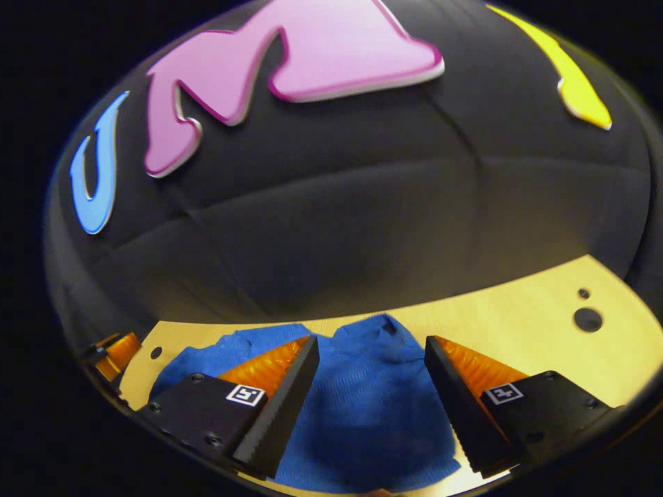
[request] Could you check which is nearer to the camera, point (286, 179) or point (317, 118)? Answer in a sentence.
[reply] Of point (286, 179) and point (317, 118), nearest the camera position is point (317, 118).
[request] Could you check which is nearer to the camera, point (492, 391) or the garment at pixel (367, 407)? Answer in a sentence.
[reply] Of point (492, 391) and the garment at pixel (367, 407), nearest the camera position is point (492, 391).
[request] Could you check which is nearer to the camera, point (554, 292) or point (450, 147)? Answer in a sentence.
[reply] Of point (554, 292) and point (450, 147), nearest the camera position is point (450, 147).
[request] Depth to point (416, 103), please. (in inches) Answer in a sentence.
[reply] The estimated depth of point (416, 103) from the camera is 5.9 inches.
